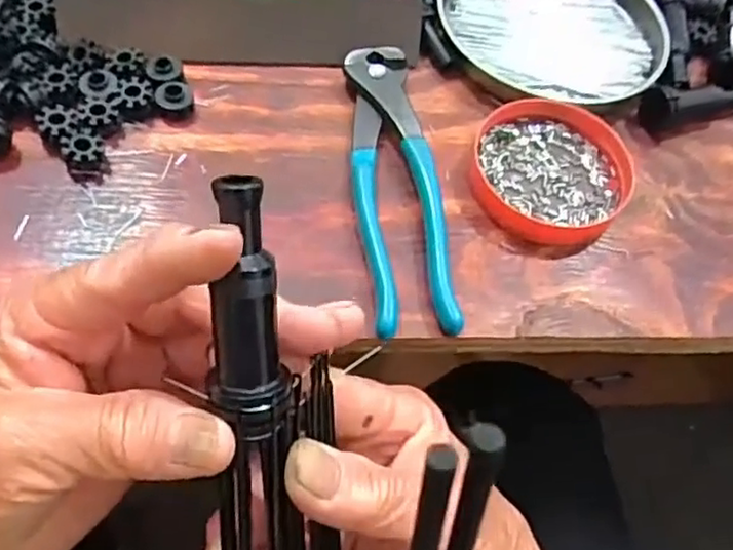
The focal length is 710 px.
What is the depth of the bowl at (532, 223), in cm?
36.1
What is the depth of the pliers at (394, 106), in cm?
34.7
